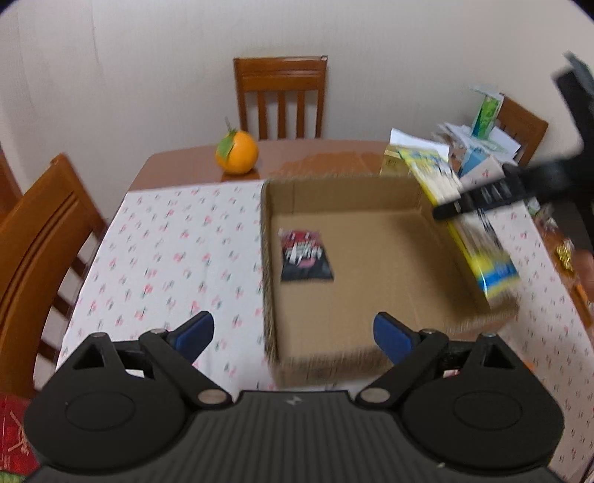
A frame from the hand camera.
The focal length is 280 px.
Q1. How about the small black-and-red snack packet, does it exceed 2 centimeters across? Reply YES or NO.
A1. YES

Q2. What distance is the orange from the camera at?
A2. Approx. 45.1 centimeters

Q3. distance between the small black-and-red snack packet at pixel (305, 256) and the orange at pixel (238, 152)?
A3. Approx. 24.8 centimeters

